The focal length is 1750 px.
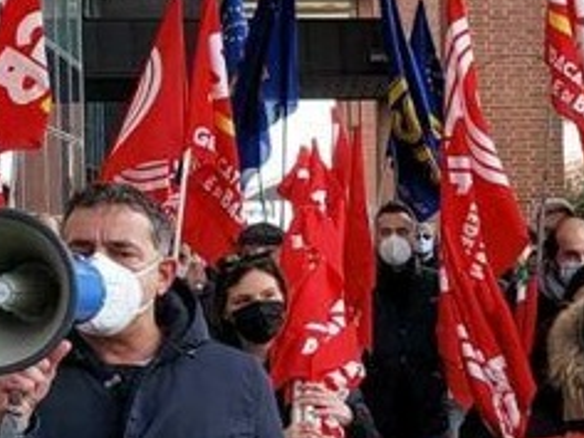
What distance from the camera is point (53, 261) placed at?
2610 mm

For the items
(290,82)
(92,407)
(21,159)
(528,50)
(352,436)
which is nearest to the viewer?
(92,407)

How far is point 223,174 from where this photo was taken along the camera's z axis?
27.5ft

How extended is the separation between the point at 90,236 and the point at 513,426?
373 cm

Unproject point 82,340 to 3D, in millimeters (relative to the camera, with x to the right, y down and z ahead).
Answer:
(-367, 213, 3063)

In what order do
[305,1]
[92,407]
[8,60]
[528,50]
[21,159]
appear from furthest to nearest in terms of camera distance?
[305,1]
[528,50]
[21,159]
[8,60]
[92,407]

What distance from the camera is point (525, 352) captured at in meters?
6.90

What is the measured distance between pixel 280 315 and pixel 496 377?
1.31 m

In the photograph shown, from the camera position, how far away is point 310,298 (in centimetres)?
566

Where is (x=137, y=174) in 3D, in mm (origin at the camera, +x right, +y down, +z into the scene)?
(-712, -205, 8055)

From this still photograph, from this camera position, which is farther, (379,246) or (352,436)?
(379,246)

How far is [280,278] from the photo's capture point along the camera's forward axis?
223 inches

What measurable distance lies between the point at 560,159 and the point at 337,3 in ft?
78.0

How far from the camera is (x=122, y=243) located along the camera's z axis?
3012 millimetres

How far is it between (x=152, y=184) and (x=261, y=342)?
274 centimetres

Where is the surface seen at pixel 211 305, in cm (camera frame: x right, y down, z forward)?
(-29, 31, 637)

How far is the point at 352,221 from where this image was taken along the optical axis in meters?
7.84

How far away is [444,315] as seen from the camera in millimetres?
6687

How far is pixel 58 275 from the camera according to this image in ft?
8.56

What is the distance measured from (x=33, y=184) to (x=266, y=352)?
38.9ft

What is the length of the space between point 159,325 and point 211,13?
5521 millimetres

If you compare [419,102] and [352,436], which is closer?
[352,436]

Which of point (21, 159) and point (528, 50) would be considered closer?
point (21, 159)
